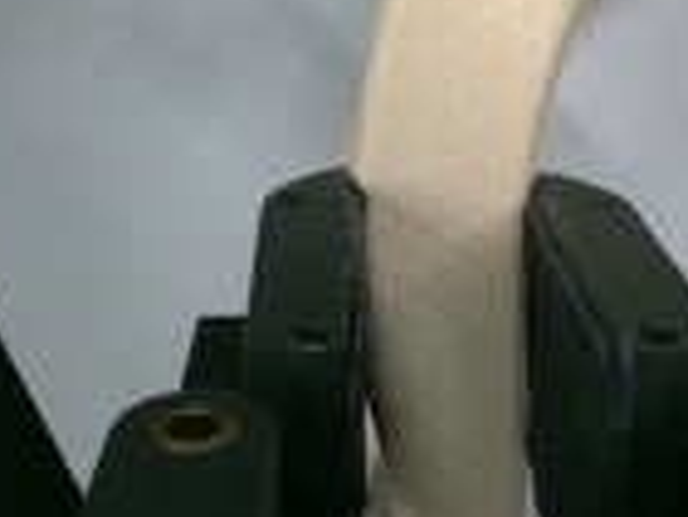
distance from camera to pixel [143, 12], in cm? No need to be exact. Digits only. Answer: 17
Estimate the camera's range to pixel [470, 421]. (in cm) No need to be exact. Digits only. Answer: 10
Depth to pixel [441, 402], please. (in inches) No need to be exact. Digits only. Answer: 4
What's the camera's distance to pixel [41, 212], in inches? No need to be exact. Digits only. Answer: 7
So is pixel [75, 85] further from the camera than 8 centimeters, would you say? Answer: Yes
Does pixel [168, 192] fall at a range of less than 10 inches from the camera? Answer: Yes
